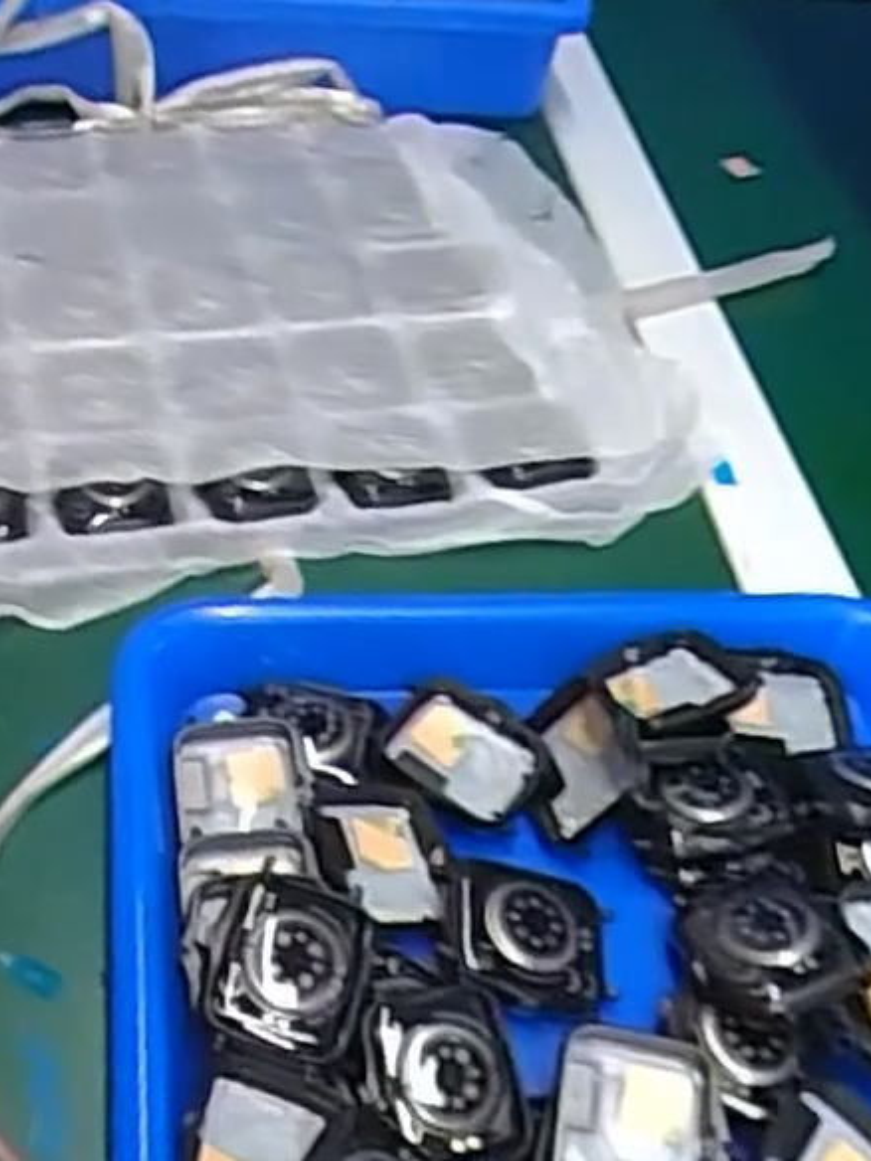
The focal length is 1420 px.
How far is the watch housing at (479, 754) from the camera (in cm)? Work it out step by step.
Edges: (408, 703), (525, 805)
True size ≈ 4.5 cm
Size in pixels = √((525 − 408)² + (805 − 703)²) = 155 px
Depth = focal length × true size / size in pixels = 1420 × 4.5 / 155 = 41.2 cm
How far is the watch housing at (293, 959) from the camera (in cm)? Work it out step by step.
Edges: (292, 880), (293, 1057)
True size ≈ 4.3 cm
Size in pixels = √((293 − 292)² + (1057 − 880)²) = 177 px
Depth = focal length × true size / size in pixels = 1420 × 4.3 / 177 = 34.5 cm
